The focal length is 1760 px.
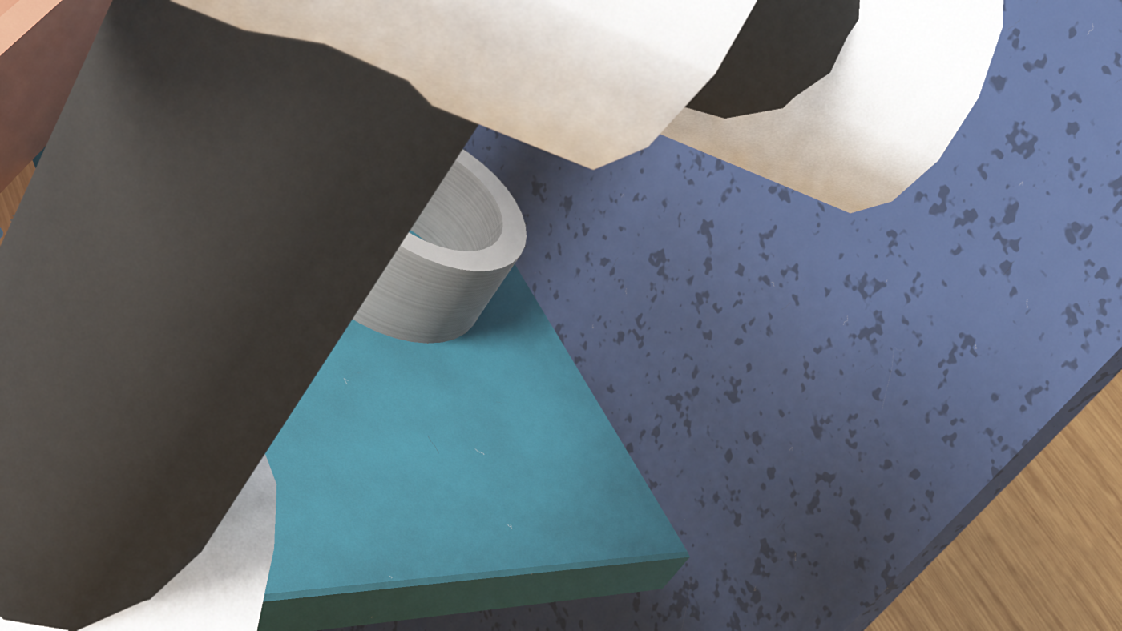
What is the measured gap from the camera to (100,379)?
1.223ft

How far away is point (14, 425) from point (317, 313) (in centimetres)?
7.6

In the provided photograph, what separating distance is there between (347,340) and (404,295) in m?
0.032

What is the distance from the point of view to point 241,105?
0.327 meters

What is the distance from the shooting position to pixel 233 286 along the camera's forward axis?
0.354 meters

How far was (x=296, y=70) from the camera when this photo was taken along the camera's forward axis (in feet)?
1.049

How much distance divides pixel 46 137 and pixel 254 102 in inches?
18.58

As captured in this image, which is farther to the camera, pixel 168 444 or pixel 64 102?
pixel 64 102

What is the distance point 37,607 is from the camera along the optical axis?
0.421m

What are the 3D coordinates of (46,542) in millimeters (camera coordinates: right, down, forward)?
(-118, 52, 404)

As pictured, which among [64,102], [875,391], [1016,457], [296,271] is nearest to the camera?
[296,271]

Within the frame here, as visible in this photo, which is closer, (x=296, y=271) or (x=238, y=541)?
(x=296, y=271)

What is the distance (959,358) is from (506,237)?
0.806 ft

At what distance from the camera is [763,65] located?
0.463 meters

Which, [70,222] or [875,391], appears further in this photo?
[875,391]

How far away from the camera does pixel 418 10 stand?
30.0 cm

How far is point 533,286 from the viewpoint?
3.764ft

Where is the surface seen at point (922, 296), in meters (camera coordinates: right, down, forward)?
(0.187, -0.010, 0.912)

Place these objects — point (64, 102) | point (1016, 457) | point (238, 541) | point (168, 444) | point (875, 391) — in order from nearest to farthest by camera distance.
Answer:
point (168, 444)
point (238, 541)
point (64, 102)
point (1016, 457)
point (875, 391)

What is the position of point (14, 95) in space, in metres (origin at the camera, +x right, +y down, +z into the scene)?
(-0.205, -0.083, 0.661)

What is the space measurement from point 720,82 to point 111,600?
0.200 m

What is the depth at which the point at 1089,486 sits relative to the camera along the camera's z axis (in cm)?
234.5

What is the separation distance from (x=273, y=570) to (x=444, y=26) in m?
0.403
